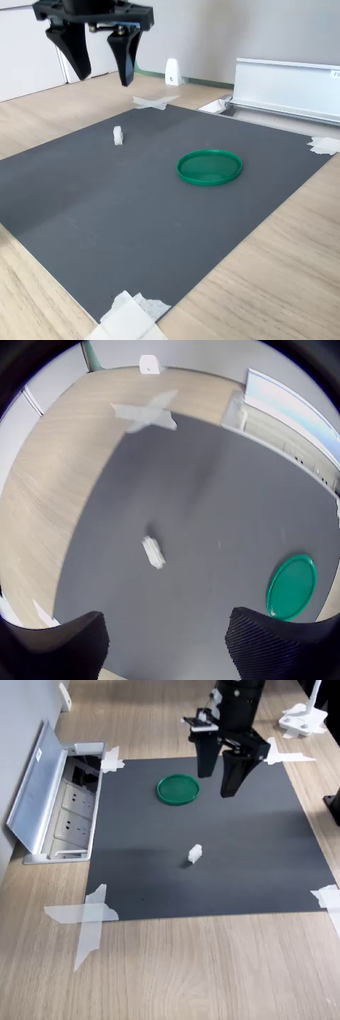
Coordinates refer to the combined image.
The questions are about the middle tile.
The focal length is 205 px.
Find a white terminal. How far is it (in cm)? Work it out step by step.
Position in the image: (154, 552)
Opposite edges: (146, 536), (160, 568)
Size in the image = √((160 − 146)² + (568 − 536)²) = 35 px
Actual size ≈ 3.4 cm
Depth = focal length × actual size ÷ size in the image = 205 × 3.4 ÷ 35 = 19.9 cm
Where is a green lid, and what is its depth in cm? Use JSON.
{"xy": [290, 588], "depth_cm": 18.0}
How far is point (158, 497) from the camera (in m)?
0.222
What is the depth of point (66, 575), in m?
0.213
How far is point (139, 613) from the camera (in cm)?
19.6
